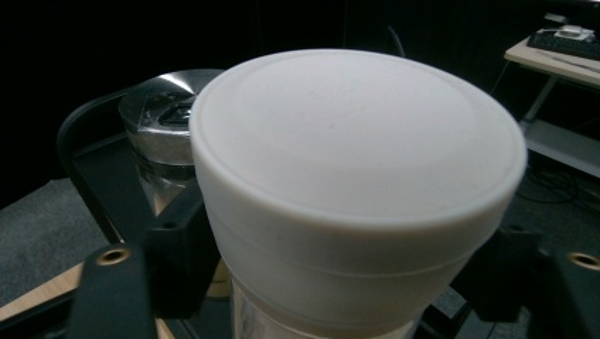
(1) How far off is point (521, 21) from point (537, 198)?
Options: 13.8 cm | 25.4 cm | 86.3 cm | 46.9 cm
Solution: 86.3 cm
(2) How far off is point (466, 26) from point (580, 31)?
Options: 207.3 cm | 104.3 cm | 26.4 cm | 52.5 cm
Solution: 52.5 cm
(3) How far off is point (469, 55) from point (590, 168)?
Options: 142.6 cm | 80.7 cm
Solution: 80.7 cm
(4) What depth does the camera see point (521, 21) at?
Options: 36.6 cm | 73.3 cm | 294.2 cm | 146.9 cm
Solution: 146.9 cm
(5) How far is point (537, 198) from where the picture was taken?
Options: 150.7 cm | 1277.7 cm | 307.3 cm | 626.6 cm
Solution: 150.7 cm
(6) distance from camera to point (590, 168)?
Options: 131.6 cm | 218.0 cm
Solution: 131.6 cm
